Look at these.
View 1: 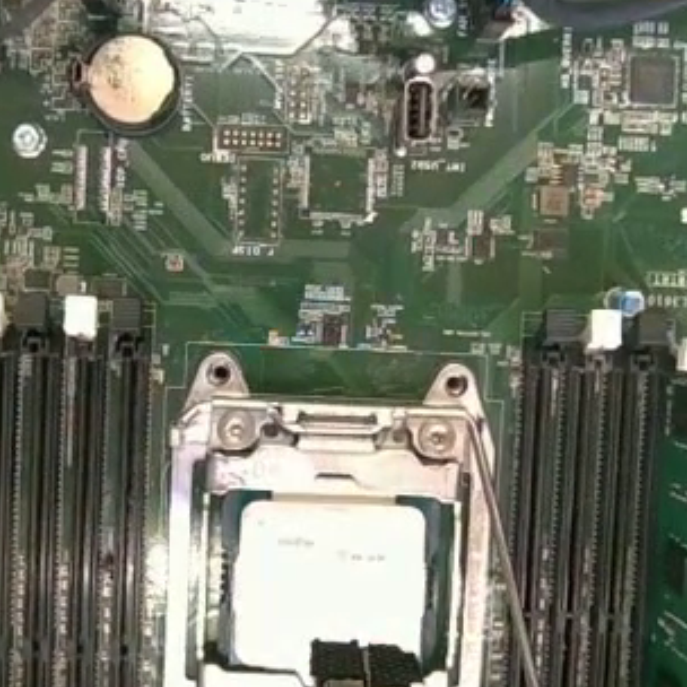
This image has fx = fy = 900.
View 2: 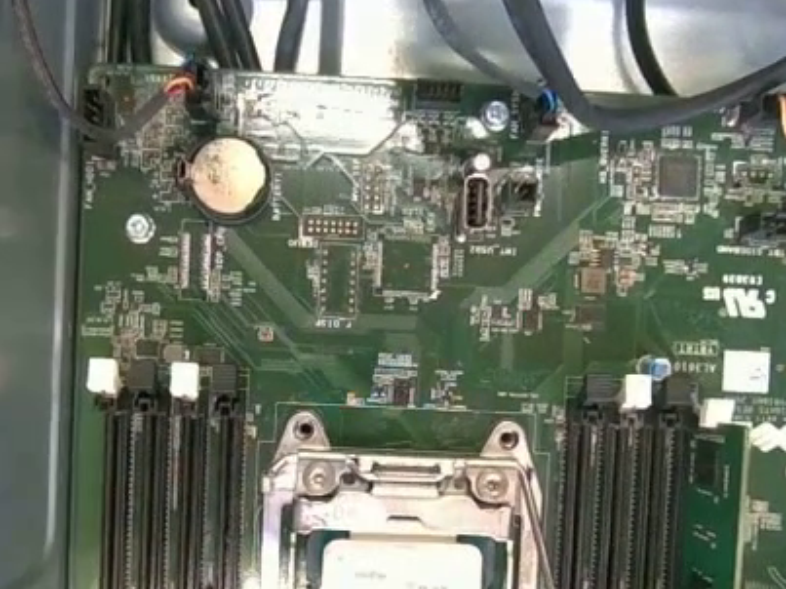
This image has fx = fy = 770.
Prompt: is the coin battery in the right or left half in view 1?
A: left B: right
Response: A

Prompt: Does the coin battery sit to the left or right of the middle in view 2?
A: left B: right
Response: A

